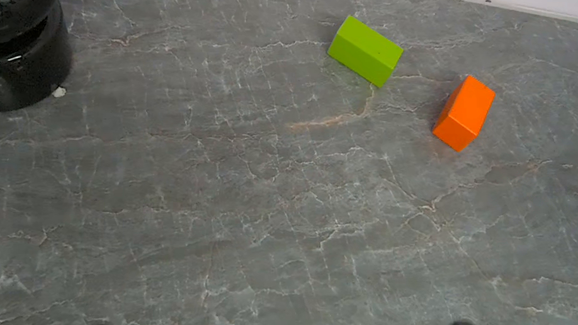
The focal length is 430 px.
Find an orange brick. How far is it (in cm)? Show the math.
Location: (464, 114)
Opposite edges: (448, 144), (481, 82)
Span in pixels = √((481 − 448)² + (144 − 82)²) = 70 px
Physical span ≈ 6.4 cm
Depth = focal length × physical span / span in pixels = 430 × 6.4 / 70 = 39.3 cm
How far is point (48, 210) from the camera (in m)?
0.281
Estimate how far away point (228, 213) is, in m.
0.307
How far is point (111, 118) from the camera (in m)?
0.326
